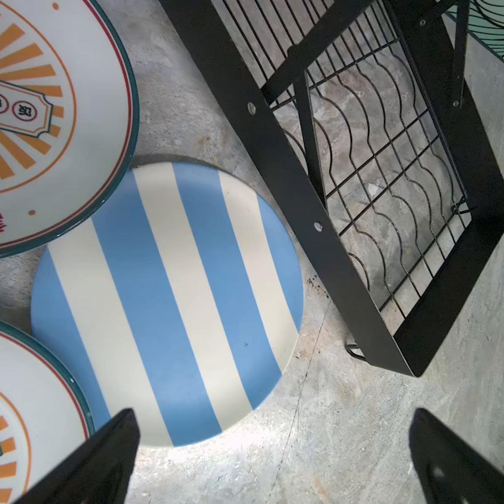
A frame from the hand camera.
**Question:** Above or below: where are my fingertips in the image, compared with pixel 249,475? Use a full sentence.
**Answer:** In the image, the fingertips are above pixel 249,475.

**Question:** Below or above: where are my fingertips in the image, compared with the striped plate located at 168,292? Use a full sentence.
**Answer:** In the image, the fingertips are below the striped plate located at 168,292.

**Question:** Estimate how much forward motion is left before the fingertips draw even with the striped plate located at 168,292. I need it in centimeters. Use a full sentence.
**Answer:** Looking down the gripper's axis, the fingertips are behind the striped plate located at 168,292 by 12.4 centimeters.

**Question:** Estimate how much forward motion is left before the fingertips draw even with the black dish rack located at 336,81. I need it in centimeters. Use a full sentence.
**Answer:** Looking down the gripper's axis, the fingertips are behind the black dish rack located at 336,81 by 28.4 centimeters.

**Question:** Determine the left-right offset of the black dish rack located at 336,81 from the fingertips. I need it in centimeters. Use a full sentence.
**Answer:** Seen from the wrist camera, the black dish rack located at 336,81 is offset from the fingertips by 7.0 centimeters to the right.

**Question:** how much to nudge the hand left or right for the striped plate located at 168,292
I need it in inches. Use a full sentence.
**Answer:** To line the gripper up with the striped plate located at 168,292, it needs to move 3.1 inches to the left.

